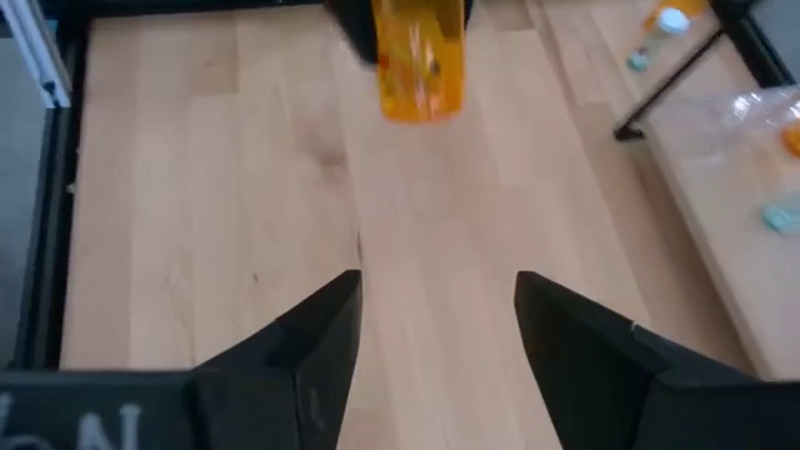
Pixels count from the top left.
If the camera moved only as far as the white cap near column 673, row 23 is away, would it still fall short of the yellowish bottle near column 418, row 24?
no
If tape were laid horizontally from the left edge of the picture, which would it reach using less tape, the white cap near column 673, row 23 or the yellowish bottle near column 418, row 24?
the yellowish bottle
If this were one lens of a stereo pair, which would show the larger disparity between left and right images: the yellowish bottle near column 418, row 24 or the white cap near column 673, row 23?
the yellowish bottle
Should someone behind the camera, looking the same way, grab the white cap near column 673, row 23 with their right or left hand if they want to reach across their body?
left
